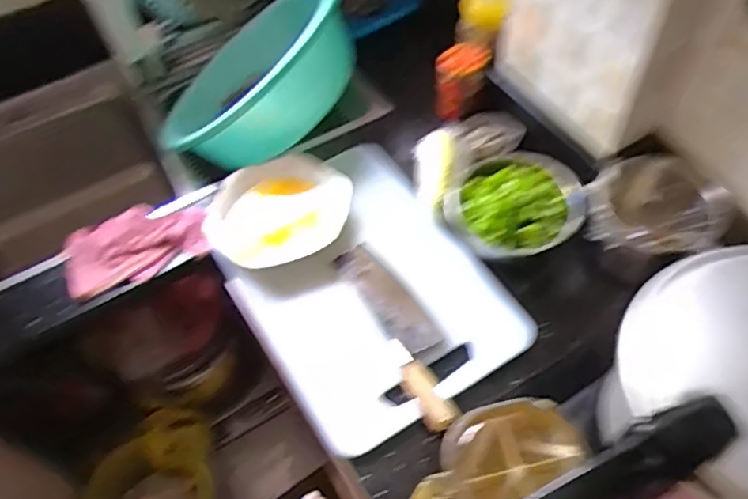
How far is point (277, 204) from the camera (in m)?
0.84
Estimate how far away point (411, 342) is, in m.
0.77
